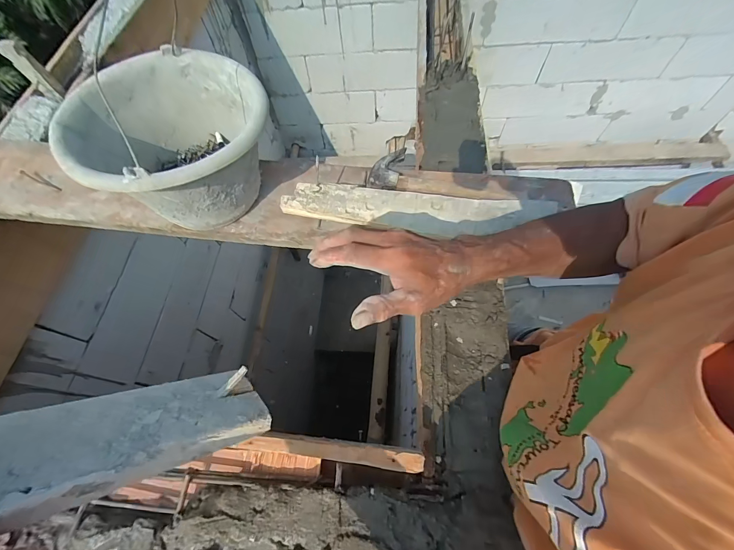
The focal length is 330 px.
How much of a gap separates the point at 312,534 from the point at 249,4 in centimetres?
211.4

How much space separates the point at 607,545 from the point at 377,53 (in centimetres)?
208.5

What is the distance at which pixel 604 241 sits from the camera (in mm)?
335

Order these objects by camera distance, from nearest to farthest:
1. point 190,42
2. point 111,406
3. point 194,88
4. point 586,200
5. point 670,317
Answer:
point 670,317 < point 111,406 < point 194,88 < point 190,42 < point 586,200

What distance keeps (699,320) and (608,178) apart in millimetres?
2386

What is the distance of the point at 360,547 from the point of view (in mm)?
338

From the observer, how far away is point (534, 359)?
425 mm

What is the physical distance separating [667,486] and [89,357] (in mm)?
1144

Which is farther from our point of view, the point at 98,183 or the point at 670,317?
the point at 98,183

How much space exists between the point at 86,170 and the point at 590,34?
7.605 ft

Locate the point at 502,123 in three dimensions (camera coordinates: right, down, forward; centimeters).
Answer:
(87.2, -97.7, 212.4)

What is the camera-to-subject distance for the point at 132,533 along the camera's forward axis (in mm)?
355

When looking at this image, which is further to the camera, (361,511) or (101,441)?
(361,511)

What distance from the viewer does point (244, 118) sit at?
510 millimetres

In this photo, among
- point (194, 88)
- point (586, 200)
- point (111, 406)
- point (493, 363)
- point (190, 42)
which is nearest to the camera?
point (111, 406)

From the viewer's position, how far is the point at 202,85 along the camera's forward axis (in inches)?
19.58

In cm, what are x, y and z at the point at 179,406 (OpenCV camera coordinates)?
(-16.3, 11.4, 28.1)

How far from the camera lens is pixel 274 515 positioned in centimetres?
35.3

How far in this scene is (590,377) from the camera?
1.013ft

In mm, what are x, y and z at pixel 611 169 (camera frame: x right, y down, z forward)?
(1547, -669, 2104)

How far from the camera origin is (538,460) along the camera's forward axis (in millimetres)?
286

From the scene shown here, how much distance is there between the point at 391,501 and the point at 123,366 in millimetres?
976

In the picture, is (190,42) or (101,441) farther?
(190,42)
